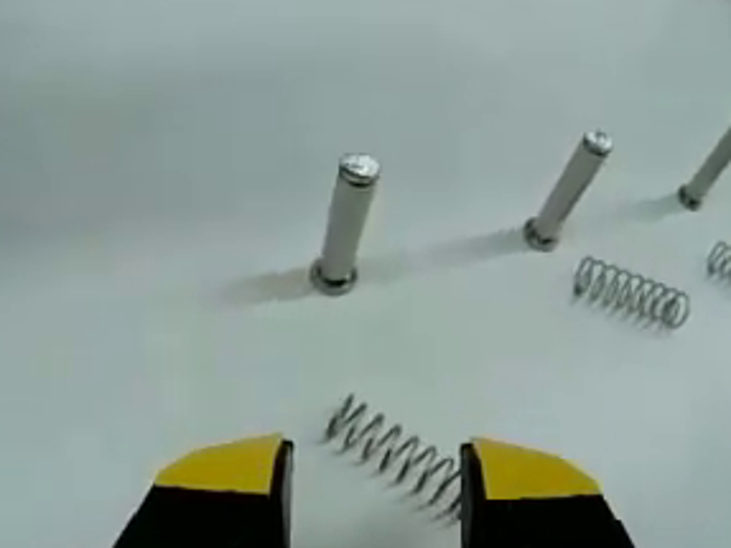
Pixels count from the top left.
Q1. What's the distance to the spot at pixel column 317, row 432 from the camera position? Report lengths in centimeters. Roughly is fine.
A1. 16 cm

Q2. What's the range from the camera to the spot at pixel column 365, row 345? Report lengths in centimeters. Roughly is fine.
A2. 18 cm

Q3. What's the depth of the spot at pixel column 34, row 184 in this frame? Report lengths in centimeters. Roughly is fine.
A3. 20 cm

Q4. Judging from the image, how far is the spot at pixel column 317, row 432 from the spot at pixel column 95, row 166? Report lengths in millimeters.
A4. 144 mm

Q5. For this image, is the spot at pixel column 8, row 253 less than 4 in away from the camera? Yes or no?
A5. No

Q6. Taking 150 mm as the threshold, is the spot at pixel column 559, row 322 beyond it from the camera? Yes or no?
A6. Yes

